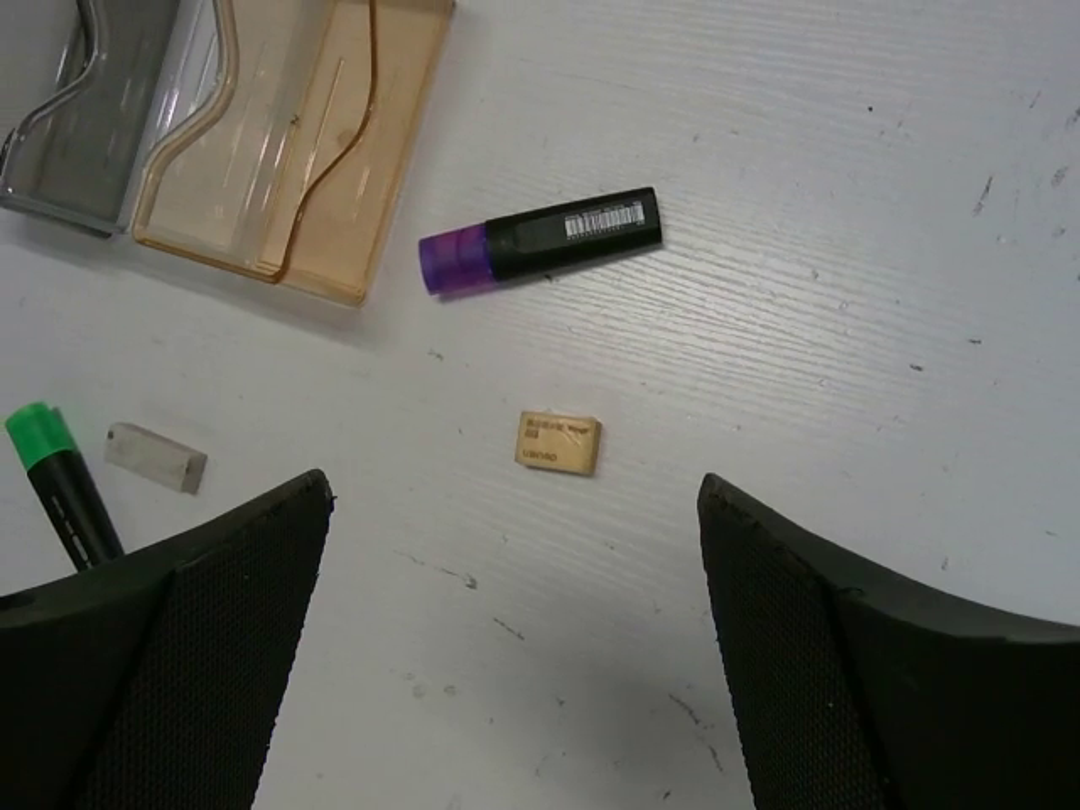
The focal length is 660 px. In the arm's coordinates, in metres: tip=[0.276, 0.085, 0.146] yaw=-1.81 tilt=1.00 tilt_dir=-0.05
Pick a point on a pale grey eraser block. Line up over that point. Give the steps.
Pale grey eraser block: pixel (137, 448)
Spot straight below the gripper: (614, 480)
Offset right in the picture ≈ -0.244 m
Offset up in the picture ≈ 0.014 m
Picture right, in the arm's axes = (cos(yaw), sin(yaw)) = (cos(-1.81), sin(-1.81)) = (-0.237, -0.972)
Picture up, in the arm's axes = (-sin(yaw), cos(yaw)) = (0.972, -0.237)
Move = offset right × picture right + offset up × picture up = -0.244 × (-0.237, -0.972) + 0.014 × (0.972, -0.237) = (0.071, 0.234) m
New position = tip + move = (0.276, 0.085) + (0.071, 0.234) = (0.347, 0.319) m
Distance to move = √(0.071² + 0.234²) = 0.245 m
Lined up to begin with (within 0.02 m)? 0.245 ≥ 0.02, so no
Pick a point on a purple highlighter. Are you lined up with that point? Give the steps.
Purple highlighter: pixel (508, 248)
Spot straight below the gripper: (614, 480)
Offset right in the picture ≈ -0.042 m
Offset up in the picture ≈ 0.098 m
Picture right, in the arm's axes = (cos(yaw), sin(yaw)) = (cos(-1.81), sin(-1.81)) = (-0.237, -0.972)
Picture up, in the arm's axes = (-sin(yaw), cos(yaw)) = (0.972, -0.237)
Move = offset right × picture right + offset up × picture up = -0.042 × (-0.237, -0.972) + 0.098 × (0.972, -0.237) = (0.105, 0.018) m
New position = tip + move = (0.276, 0.085) + (0.105, 0.018) = (0.381, 0.103) m
Distance to move = √(0.105² + 0.018²) = 0.107 m
Lined up (within 0.02 m)? 0.107 ≥ 0.02, so no
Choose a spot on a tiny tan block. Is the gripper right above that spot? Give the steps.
Tiny tan block: pixel (552, 442)
Spot straight below the gripper: (614, 480)
Offset right in the picture ≈ -0.024 m
Offset up in the picture ≈ 0.016 m
Picture right, in the arm's axes = (cos(yaw), sin(yaw)) = (cos(-1.81), sin(-1.81)) = (-0.237, -0.972)
Picture up, in the arm's axes = (-sin(yaw), cos(yaw)) = (0.972, -0.237)
Move = offset right × picture right + offset up × picture up = -0.024 × (-0.237, -0.972) + 0.016 × (0.972, -0.237) = (0.021, 0.020) m
New position = tip + move = (0.276, 0.085) + (0.021, 0.020) = (0.297, 0.105) m
Distance to move = √(0.021² + 0.020²) = 0.029 m
Lined up (within 0.02 m)? 0.029 ≥ 0.02, so no
